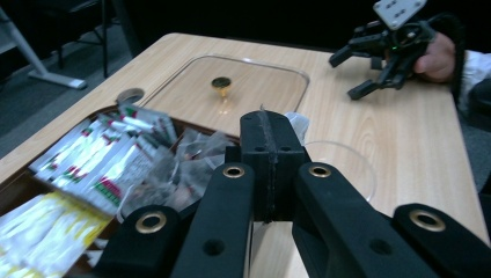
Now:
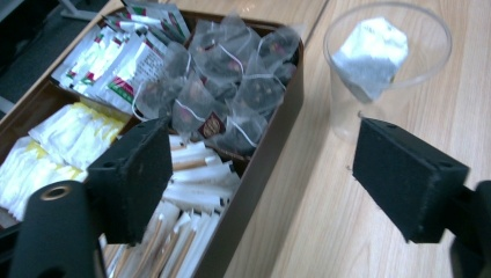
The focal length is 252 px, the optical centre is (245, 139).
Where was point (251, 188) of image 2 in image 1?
out of view
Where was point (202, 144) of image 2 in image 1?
hidden
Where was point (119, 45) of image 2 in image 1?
[108, 143]
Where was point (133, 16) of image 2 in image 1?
[126, 118]
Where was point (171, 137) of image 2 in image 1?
hidden
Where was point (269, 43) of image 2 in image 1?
hidden
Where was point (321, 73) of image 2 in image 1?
hidden
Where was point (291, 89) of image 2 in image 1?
hidden
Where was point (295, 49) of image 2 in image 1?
hidden
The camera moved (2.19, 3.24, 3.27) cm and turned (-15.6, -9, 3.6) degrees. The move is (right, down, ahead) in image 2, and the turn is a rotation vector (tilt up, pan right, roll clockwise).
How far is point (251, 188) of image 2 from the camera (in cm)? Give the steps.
Match in image 1: out of view, so can't triangulate
Depth by eye ≈ 18.9 cm
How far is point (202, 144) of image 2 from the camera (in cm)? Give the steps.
Match in image 1: hidden, so can't triangulate
Depth by eye ≈ 19.3 cm
